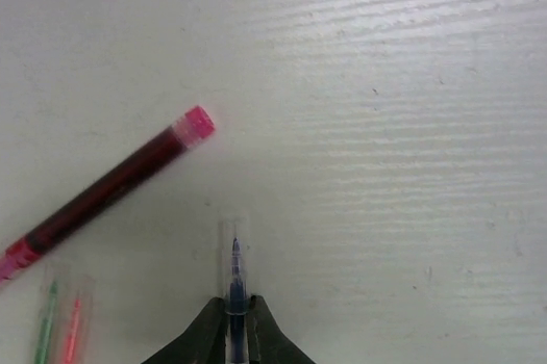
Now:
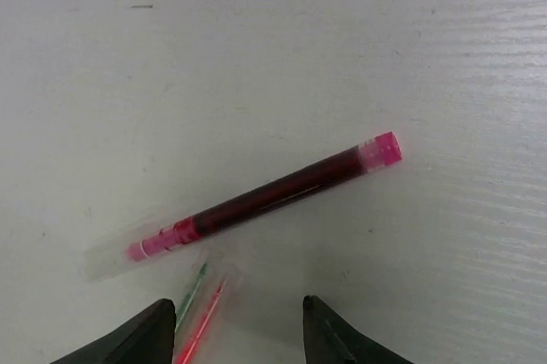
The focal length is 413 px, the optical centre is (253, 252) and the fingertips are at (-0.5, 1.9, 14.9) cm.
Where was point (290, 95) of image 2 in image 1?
[92, 86]
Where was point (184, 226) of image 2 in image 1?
[18, 248]
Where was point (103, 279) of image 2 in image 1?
out of view
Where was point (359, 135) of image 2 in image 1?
[172, 115]
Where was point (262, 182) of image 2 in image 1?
[89, 182]
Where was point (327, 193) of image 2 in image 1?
[157, 178]
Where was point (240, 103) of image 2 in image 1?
[41, 104]
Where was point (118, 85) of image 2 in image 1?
out of view
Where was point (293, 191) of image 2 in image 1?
[123, 183]
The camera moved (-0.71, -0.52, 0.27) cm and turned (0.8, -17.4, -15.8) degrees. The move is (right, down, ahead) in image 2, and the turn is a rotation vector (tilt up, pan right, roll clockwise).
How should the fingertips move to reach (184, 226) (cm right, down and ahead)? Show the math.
Same point in image 1: (18, 248)
Lens distortion: small, but the point shifts too little to triangulate reliably
Depth by eye ≈ 15.7 cm
Right of the camera = (x - centre x) · depth / focal length = (184 - 253) · 15.7 / 413 = -2.6 cm
Down from the camera = (y - centre y) · depth / focal length = (226 - 252) · 15.7 / 413 = -1.0 cm
From the fingertips = (right, down, depth) - fingertips = (-2.6, -1.0, 15.7) - (-0.5, 1.9, 14.9) = (-2.1, -2.9, 0.8) cm
Between the fingers? no
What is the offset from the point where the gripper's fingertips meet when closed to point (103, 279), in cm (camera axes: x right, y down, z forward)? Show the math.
Same point in image 1: out of view, so can't triangulate
Depth by eye ≈ 18.9 cm
Right of the camera = (x - centre x) · depth / focal length = (103 - 253) · 18.9 / 413 = -6.9 cm
Down from the camera = (y - centre y) · depth / focal length = (279 - 252) · 18.9 / 413 = 1.2 cm
From the fingertips = (right, down, depth) - fingertips = (-6.9, 1.2, 18.9) - (-0.5, 1.9, 14.9) = (-6.4, -0.7, 4.0) cm
Between the fingers? no
